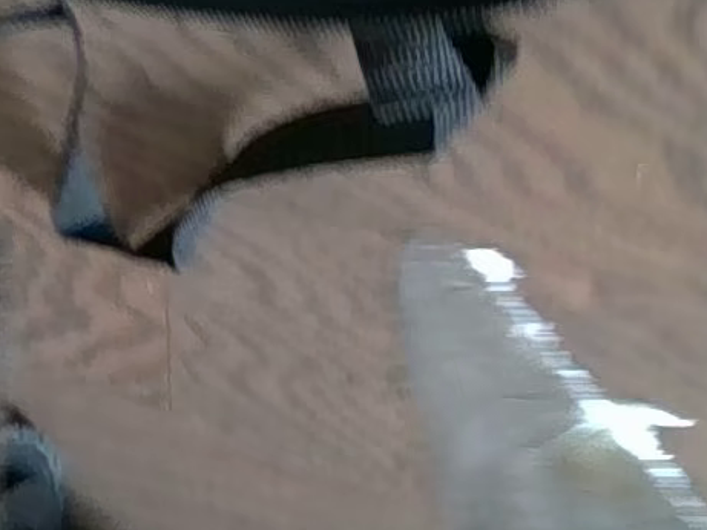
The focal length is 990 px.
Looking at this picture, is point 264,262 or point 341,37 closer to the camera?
point 341,37

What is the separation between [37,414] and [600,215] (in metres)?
0.32

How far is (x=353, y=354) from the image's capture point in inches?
17.34

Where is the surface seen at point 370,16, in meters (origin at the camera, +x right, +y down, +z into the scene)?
(0.002, -0.049, 0.204)

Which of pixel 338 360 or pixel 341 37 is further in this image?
pixel 338 360

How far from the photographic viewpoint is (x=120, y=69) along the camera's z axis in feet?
1.35

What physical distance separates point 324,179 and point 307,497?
170mm

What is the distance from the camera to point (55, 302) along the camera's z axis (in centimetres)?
48.7

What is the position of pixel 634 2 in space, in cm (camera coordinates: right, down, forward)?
(8.4, -8.1, 34.3)

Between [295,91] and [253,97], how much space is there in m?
0.02

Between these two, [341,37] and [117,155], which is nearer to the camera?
[341,37]

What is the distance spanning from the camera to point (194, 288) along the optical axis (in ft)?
1.49

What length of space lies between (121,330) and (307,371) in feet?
0.32

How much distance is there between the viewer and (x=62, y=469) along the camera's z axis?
54.7 cm

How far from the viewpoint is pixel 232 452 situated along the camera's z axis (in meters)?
0.49

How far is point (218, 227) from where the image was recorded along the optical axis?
433 millimetres

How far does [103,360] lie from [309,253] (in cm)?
13.9

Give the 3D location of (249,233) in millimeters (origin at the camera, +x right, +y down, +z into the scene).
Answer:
(-46, -13, 429)

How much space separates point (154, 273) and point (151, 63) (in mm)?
101

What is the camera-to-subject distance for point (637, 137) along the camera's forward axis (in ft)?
1.19

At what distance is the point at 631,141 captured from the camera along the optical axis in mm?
363
